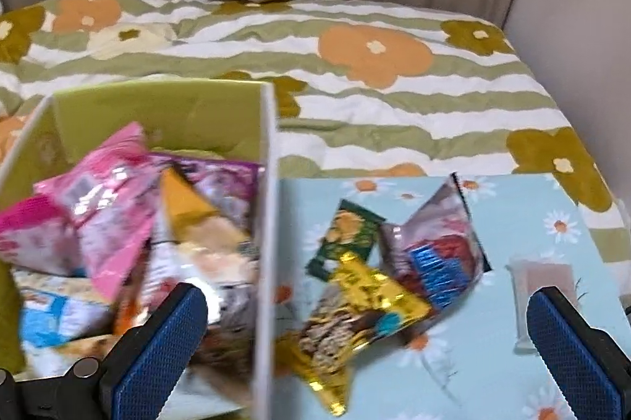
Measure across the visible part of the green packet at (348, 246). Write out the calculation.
True size ≈ 5.1 cm
Edges: (325, 235), (368, 257)
Size in pixels = √((368 - 325)² + (257 - 235)²) = 48 px
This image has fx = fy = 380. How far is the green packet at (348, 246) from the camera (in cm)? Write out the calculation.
Depth = focal length · true size / size in pixels = 380 · 5.1 / 48 = 40.4 cm
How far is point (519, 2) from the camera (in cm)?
117.9
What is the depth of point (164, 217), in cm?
22.2
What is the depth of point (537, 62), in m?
1.15
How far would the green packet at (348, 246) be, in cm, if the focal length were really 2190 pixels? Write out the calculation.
Depth = focal length · true size / size in pixels = 2190 · 5.1 / 48 = 232.7 cm
